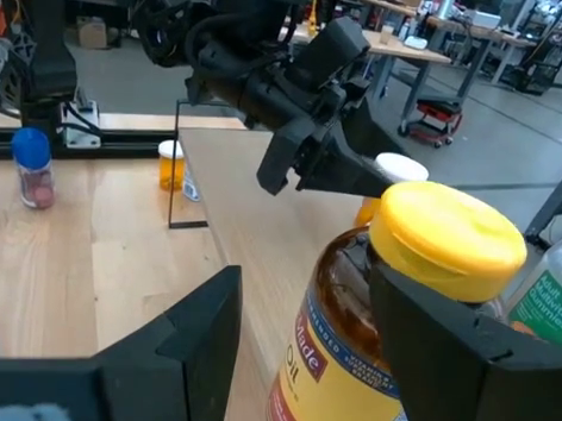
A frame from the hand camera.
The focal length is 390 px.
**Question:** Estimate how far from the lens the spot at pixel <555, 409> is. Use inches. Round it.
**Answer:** 2 in, roughly.

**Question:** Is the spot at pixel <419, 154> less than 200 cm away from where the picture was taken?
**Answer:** No.

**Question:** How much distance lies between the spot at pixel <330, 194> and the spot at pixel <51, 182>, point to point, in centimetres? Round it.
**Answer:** Straight line: 36 cm.

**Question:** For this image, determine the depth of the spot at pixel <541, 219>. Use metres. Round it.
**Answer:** It's roughly 2.44 m from the lens.

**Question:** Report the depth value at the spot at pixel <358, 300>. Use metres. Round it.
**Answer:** 0.14 m from the camera.

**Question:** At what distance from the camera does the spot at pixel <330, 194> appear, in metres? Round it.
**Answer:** The spot at pixel <330, 194> sits about 0.39 m away.

